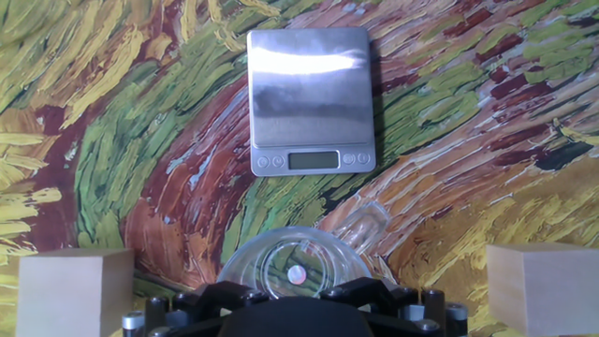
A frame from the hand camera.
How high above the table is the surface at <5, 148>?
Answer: About 0.0 centimetres.
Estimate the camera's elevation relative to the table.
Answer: About 36.2 centimetres.
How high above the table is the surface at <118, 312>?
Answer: About 2.7 centimetres.
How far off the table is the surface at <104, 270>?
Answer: About 5.3 centimetres.
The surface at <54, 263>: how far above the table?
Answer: About 5.6 centimetres.
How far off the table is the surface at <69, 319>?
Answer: About 5.6 centimetres.
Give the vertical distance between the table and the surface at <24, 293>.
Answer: About 5.6 centimetres.
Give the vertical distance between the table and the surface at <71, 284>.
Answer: About 5.6 centimetres.
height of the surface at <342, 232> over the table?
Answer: About 0.0 centimetres.
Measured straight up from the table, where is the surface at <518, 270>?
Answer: About 4.7 centimetres.
